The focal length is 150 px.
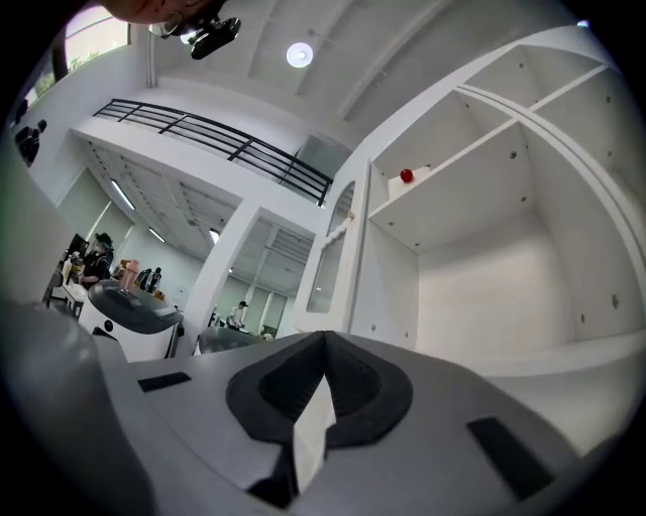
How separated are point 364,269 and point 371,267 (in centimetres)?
2.6

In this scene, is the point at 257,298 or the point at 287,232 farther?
the point at 257,298

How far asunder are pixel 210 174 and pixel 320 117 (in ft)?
10.948

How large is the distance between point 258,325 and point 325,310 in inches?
281.44

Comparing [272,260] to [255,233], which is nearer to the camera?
[255,233]

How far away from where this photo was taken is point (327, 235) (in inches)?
25.19

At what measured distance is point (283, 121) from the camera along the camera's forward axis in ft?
9.144

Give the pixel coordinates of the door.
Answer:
(338, 248)

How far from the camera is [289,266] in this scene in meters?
3.884

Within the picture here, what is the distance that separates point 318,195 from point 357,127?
3.258 m

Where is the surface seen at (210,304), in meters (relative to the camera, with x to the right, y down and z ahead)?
(-1.062, 0.450, 1.199)

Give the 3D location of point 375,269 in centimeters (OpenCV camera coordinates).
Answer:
(12.5, 3.1, 35.5)

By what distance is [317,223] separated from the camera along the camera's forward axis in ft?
6.661

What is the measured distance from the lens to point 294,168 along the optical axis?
236.7cm

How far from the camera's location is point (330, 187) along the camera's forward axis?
257.8 cm

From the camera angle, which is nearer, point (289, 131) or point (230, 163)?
point (230, 163)

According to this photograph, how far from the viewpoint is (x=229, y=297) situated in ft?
19.057

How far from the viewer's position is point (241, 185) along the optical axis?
1647 millimetres
